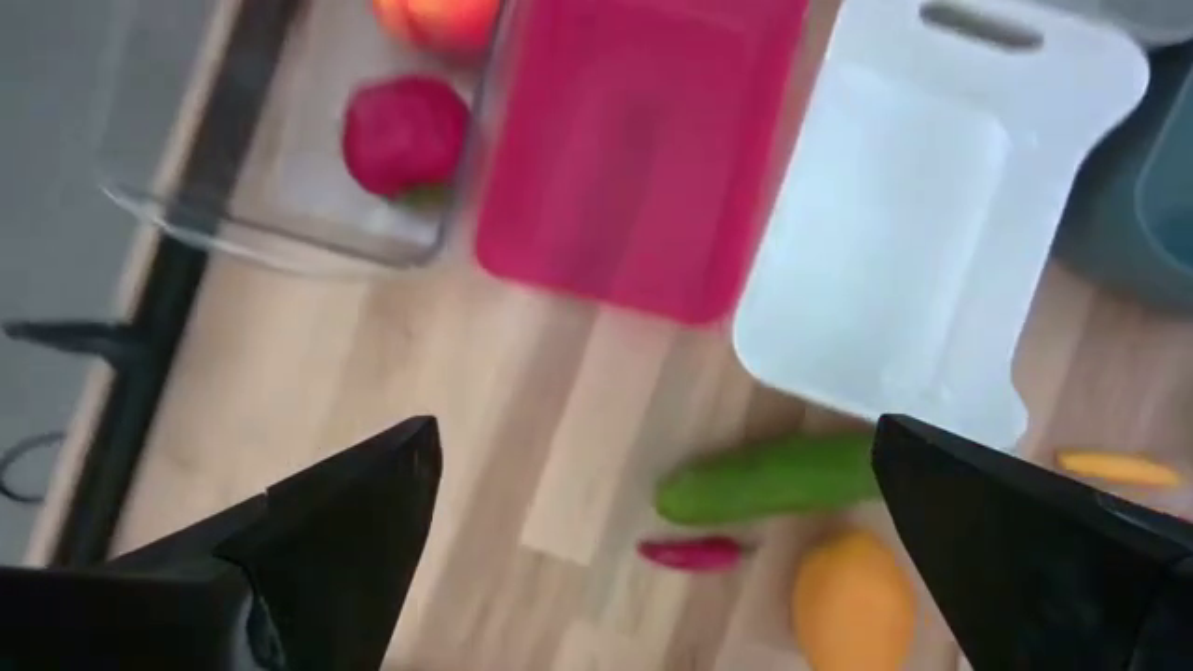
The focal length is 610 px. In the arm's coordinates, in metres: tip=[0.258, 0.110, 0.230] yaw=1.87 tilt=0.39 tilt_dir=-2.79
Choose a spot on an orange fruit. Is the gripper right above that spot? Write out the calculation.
Orange fruit: at (856, 601)
Where the gripper would land: (631, 392)
Error right in the image ≈ 0.110 m
Error up in the image ≈ -0.102 m
Image right, in the arm's axes = (cos(yaw), sin(yaw)) = (cos(1.87), sin(1.87)) = (-0.295, 0.956)
Image up, in the arm's axes = (-sin(yaw), cos(yaw)) = (-0.956, -0.295)
Move = error right * image right + error up * image up = 0.110 * (-0.295, 0.956) + (-0.102) * (-0.956, -0.295) = (0.065, 0.135) m
Target = tip + move = (0.258, 0.110) + (0.065, 0.135) = (0.323, 0.245) m
Distance to move = sqrt(0.065^2 + 0.135^2) = 0.150 m
Lined up (within 0.02 m)? 0.150 >= 0.02, so no
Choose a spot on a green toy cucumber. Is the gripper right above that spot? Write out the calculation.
Green toy cucumber: at (768, 478)
Where the gripper would land: (631, 392)
Error right in the image ≈ 0.069 m
Error up in the image ≈ -0.042 m
Image right, in the arm's axes = (cos(yaw), sin(yaw)) = (cos(1.87), sin(1.87)) = (-0.295, 0.956)
Image up, in the arm's axes = (-sin(yaw), cos(yaw)) = (-0.956, -0.295)
Move = error right * image right + error up * image up = 0.069 * (-0.295, 0.956) + (-0.042) * (-0.956, -0.295) = (0.020, 0.078) m
Target = tip + move = (0.258, 0.110) + (0.020, 0.078) = (0.278, 0.188) m
Distance to move = sqrt(0.020^2 + 0.078^2) = 0.081 m
Lined up (within 0.02 m)? 0.081 >= 0.02, so no
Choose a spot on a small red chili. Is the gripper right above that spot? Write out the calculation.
Small red chili: at (690, 552)
Where the gripper would land: (631, 392)
Error right in the image ≈ 0.032 m
Error up in the image ≈ -0.088 m
Image right, in the arm's axes = (cos(yaw), sin(yaw)) = (cos(1.87), sin(1.87)) = (-0.295, 0.956)
Image up, in the arm's axes = (-sin(yaw), cos(yaw)) = (-0.956, -0.295)
Move = error right * image right + error up * image up = 0.032 * (-0.295, 0.956) + (-0.088) * (-0.956, -0.295) = (0.075, 0.057) m
Target = tip + move = (0.258, 0.110) + (0.075, 0.057) = (0.333, 0.167) m
Distance to move = sqrt(0.075^2 + 0.057^2) = 0.094 m
Lined up (within 0.02 m)? 0.094 >= 0.02, so no
